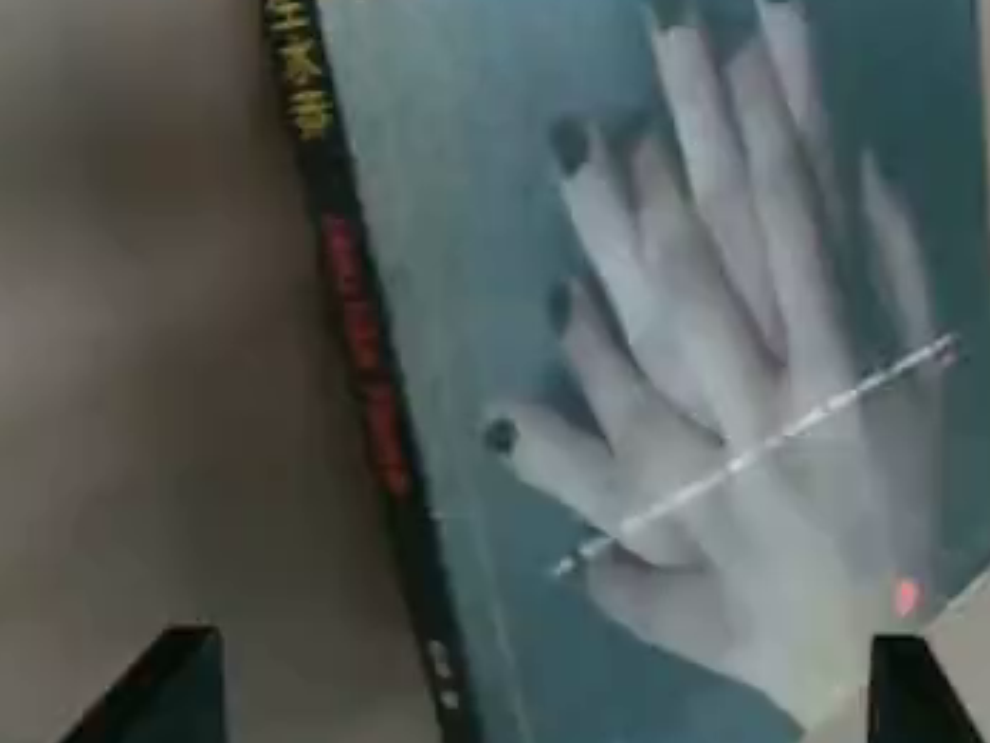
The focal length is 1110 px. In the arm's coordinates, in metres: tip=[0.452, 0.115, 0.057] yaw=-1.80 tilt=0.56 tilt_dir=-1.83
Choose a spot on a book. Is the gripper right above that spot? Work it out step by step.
Book: pixel (618, 306)
Where the gripper would land: (497, 604)
Error right in the image: about 0.028 m
Error up in the image: about 0.043 m
Image right, in the arm's axes = (cos(yaw), sin(yaw)) = (cos(-1.80), sin(-1.80)) = (-0.227, -0.974)
Image up, in the arm's axes = (-sin(yaw), cos(yaw)) = (0.974, -0.227)
Move = error right * image right + error up * image up = 0.028 * (-0.227, -0.974) + 0.043 * (0.974, -0.227) = (0.036, -0.037) m
New position = tip + move = (0.452, 0.115) + (0.036, -0.037) = (0.488, 0.078) m
Length of the move = sqrt(0.036^2 + (-0.037)^2) = 0.052 m
Lined up (within 0.02 m)? 0.052 >= 0.02, so no
